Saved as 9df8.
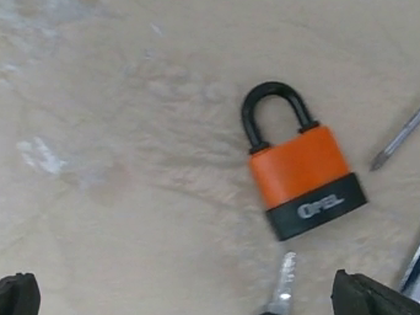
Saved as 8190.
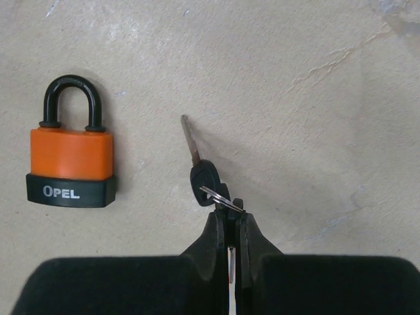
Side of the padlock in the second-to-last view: right.
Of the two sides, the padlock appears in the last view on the left.
